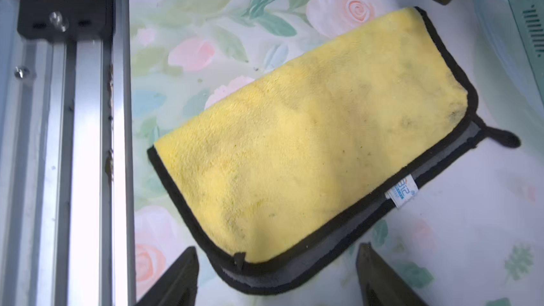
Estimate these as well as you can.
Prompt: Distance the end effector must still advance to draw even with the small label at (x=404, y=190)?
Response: 8.9 centimeters more.

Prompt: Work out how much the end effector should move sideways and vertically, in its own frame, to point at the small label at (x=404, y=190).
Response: Move 11.8 centimeters to the right and 4.4 centimeters down.

